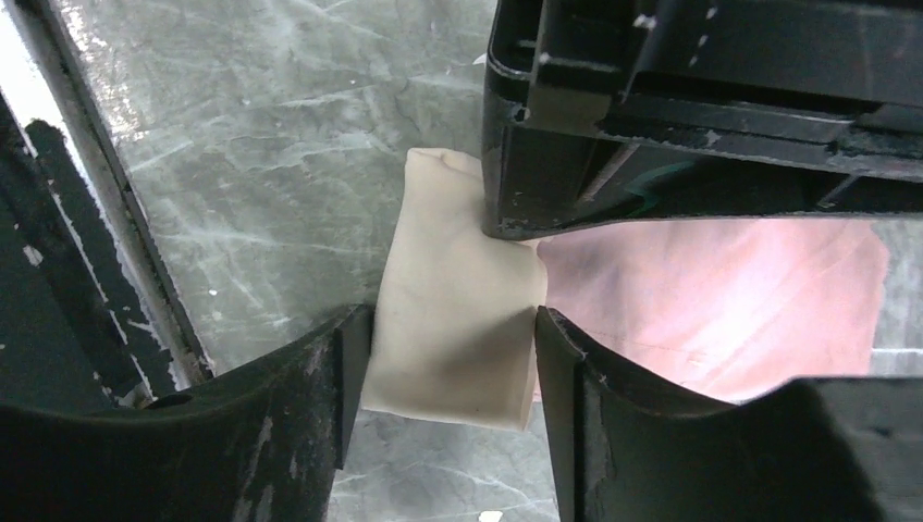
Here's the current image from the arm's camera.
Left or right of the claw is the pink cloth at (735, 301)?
I'm going with right.

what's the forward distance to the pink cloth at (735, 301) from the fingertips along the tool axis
Roughly 2.8 centimetres.

